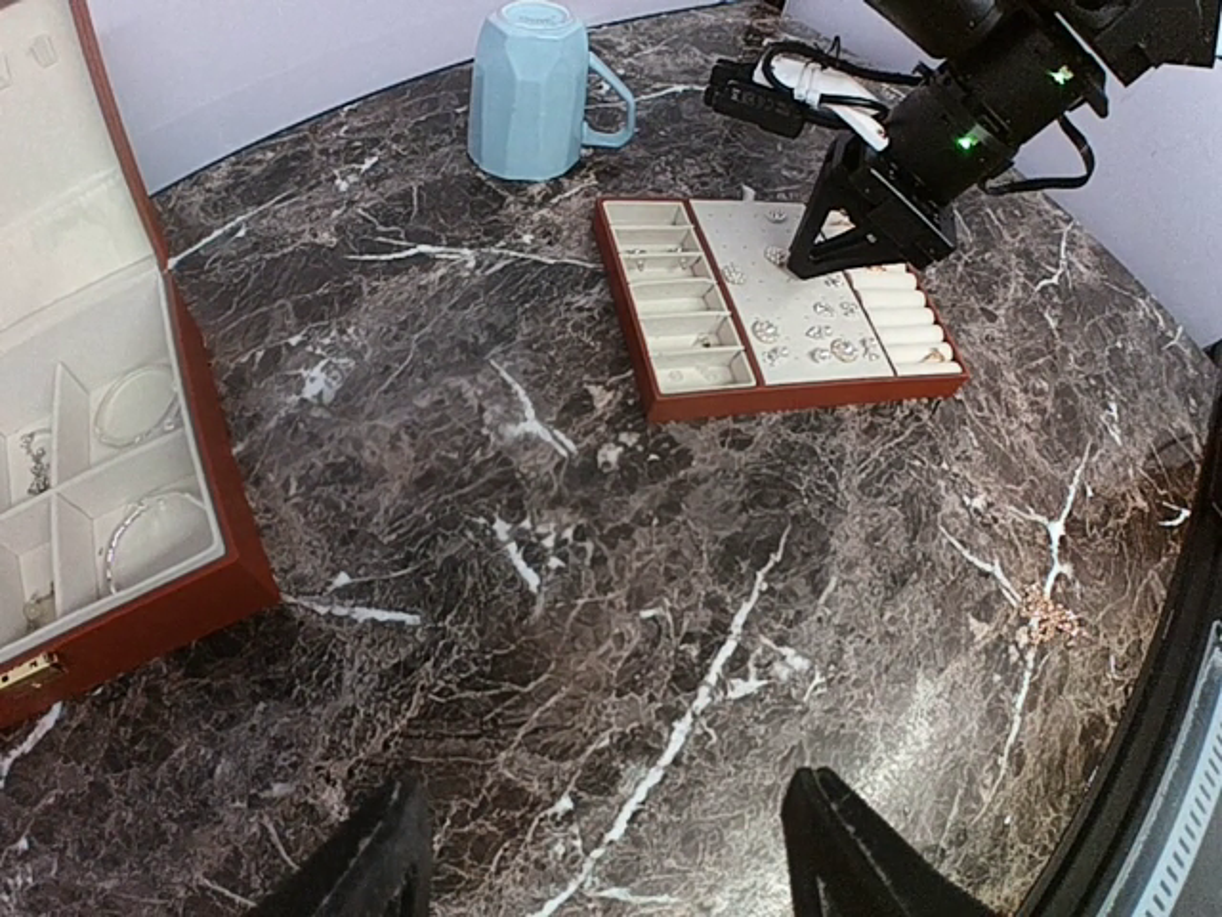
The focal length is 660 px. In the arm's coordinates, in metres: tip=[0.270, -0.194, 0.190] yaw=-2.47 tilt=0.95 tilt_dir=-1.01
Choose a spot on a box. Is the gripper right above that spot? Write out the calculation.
Box: at (732, 335)
Going straight down, the gripper lands at: (543, 806)
Error right in the picture ≈ 0.095 m
Error up in the picture ≈ 0.234 m
Picture right, in the arm's axes = (cos(yaw), sin(yaw)) = (cos(-2.47), sin(-2.47)) = (-0.783, -0.622)
Picture up, in the arm's axes = (-sin(yaw), cos(yaw)) = (0.622, -0.783)
Move = error right · picture right + error up · picture up = 0.095 · (-0.783, -0.622) + 0.234 · (0.622, -0.783) = (0.071, -0.242) m
Target = tip + move = (0.270, -0.194) + (0.071, -0.242) = (0.341, -0.436) m
Distance to move = √(0.071² + (-0.242)²) = 0.252 m
Lined up (within 0.02 m)? 0.252 ≥ 0.02, so no
